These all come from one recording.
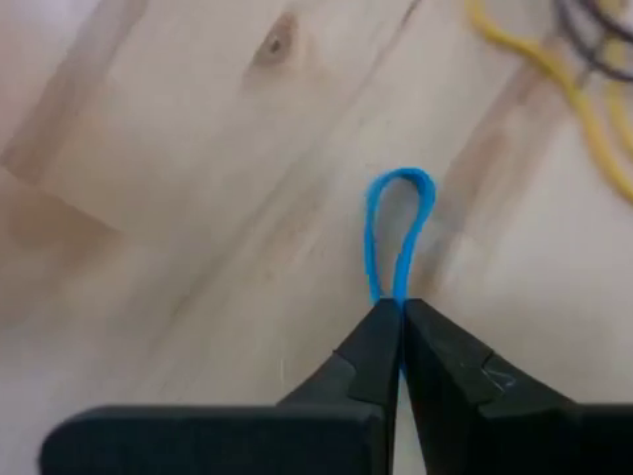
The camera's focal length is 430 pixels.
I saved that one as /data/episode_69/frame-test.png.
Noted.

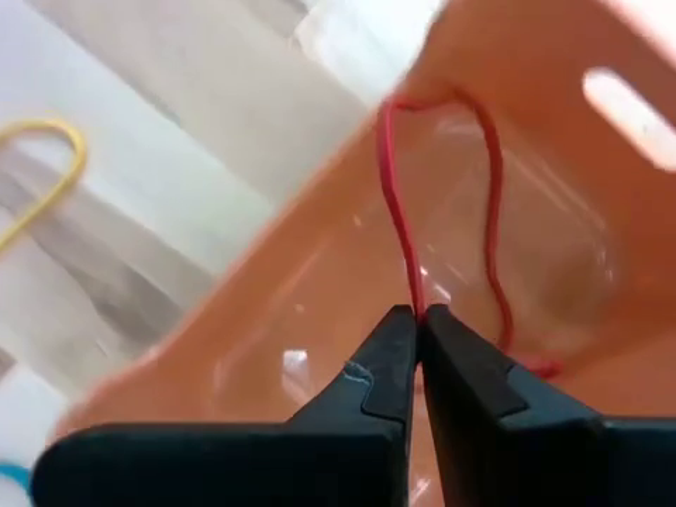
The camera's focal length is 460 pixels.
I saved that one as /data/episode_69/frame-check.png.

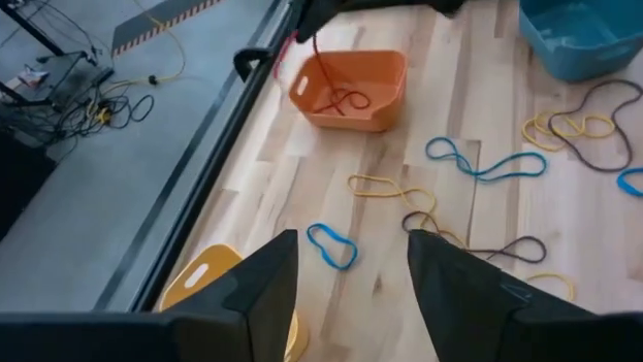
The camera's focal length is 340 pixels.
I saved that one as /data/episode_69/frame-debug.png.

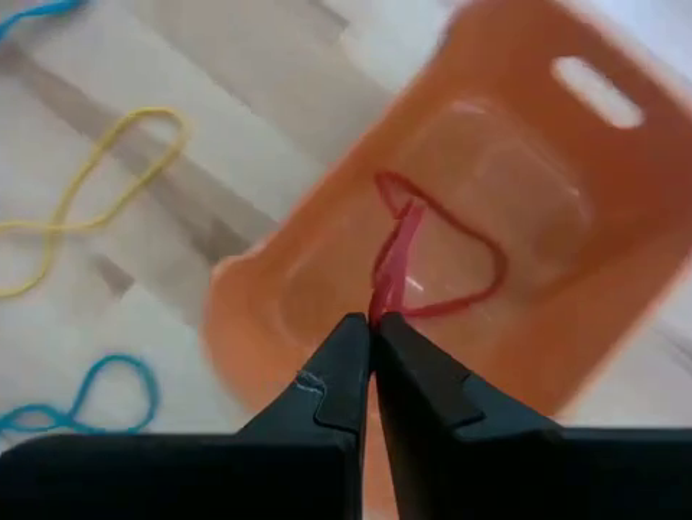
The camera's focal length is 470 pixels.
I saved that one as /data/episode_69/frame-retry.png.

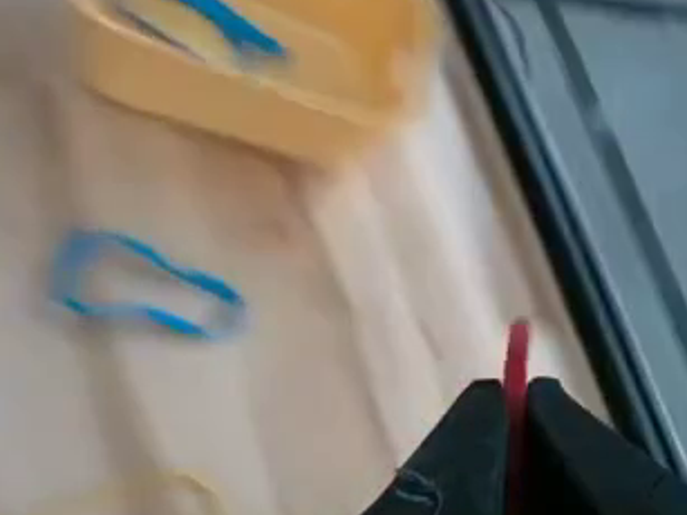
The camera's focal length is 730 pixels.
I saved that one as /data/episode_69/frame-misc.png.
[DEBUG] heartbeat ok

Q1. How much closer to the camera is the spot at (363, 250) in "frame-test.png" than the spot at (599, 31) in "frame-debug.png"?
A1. 30.6 cm.

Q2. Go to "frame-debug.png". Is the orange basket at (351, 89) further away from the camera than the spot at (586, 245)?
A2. Yes.

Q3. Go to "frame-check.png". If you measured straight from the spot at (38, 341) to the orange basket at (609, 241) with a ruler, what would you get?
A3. 18.1 cm.

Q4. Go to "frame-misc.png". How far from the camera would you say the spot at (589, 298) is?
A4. 38.0 cm.

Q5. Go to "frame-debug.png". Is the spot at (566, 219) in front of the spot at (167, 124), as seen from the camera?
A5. Yes.

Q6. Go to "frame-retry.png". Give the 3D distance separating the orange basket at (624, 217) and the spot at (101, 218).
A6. 20.9 cm.

